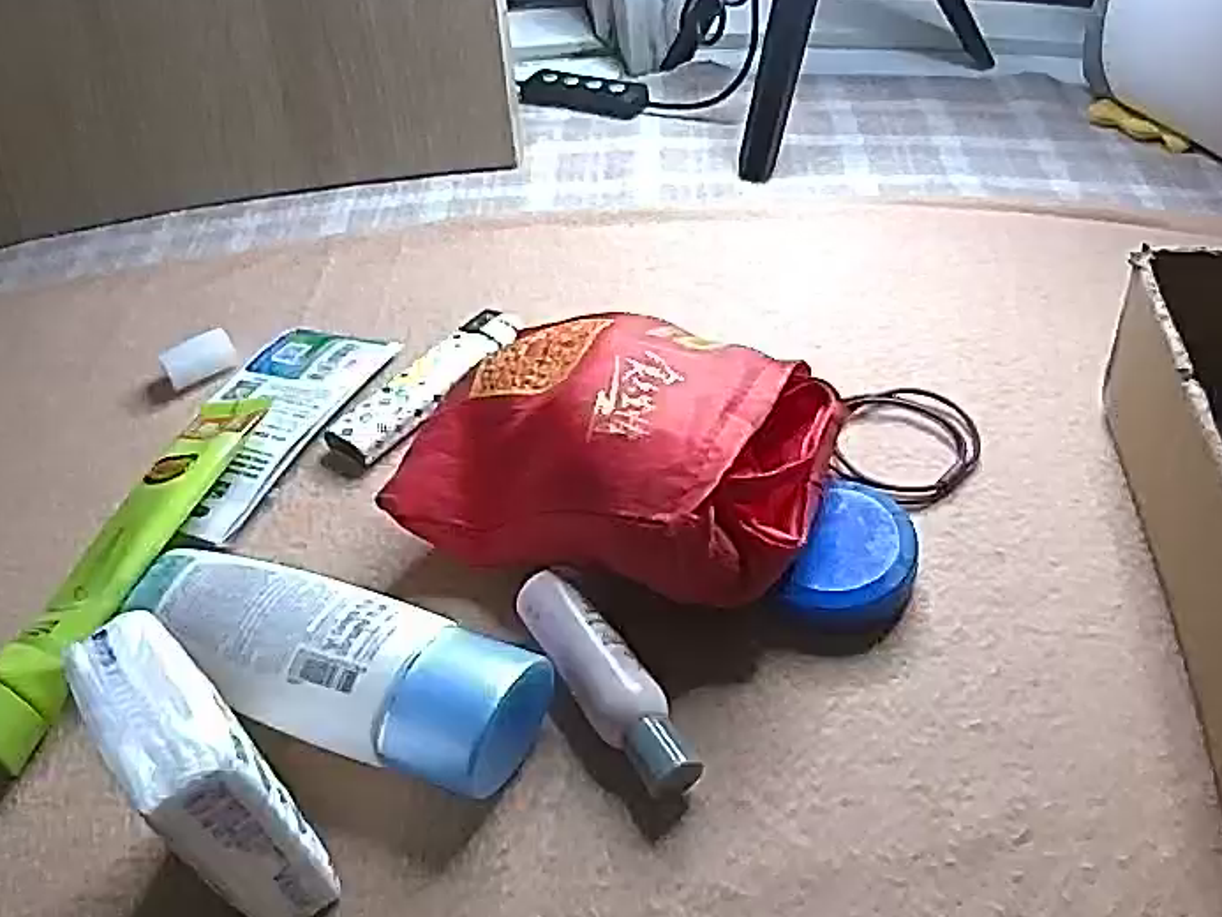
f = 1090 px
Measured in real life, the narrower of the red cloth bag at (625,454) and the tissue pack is the tissue pack.
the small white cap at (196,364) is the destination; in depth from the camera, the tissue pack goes farther
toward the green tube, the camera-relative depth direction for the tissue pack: farther
